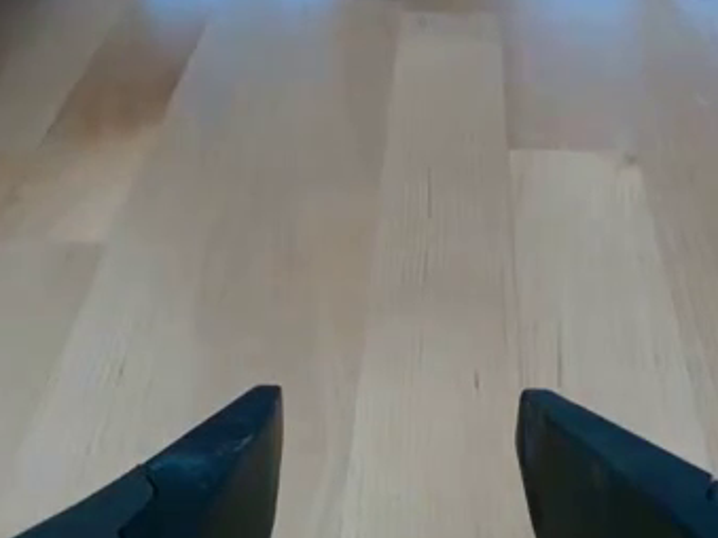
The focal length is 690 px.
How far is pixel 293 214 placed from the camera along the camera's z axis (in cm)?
24.3

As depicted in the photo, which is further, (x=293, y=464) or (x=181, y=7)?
(x=181, y=7)

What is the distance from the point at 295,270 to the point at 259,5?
0.174 meters

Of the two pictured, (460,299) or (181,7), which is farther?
(181,7)

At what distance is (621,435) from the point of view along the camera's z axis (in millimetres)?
87

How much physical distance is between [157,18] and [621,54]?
0.215m

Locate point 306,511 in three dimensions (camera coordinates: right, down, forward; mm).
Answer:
(-14, 62, 172)

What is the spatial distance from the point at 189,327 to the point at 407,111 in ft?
0.418

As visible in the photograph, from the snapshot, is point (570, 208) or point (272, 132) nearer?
point (570, 208)

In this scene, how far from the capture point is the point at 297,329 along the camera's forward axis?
21.0 centimetres

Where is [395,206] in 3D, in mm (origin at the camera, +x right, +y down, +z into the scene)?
(12, -22, 243)

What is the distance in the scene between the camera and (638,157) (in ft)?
0.835

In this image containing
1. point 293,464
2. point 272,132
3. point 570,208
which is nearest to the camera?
point 293,464

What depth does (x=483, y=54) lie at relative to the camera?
30.3 cm

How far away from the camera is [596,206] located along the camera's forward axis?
240 mm

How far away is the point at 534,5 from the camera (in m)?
0.327

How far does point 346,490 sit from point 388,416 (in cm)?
2.4

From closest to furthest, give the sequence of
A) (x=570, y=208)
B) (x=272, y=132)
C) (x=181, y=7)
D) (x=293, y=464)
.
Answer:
(x=293, y=464), (x=570, y=208), (x=272, y=132), (x=181, y=7)

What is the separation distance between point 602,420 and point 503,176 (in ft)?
0.551

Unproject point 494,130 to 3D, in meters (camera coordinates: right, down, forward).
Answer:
(0.052, -0.053, 0.268)

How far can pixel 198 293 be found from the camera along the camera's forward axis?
0.221m

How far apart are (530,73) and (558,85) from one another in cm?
1.4

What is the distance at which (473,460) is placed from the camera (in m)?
0.179
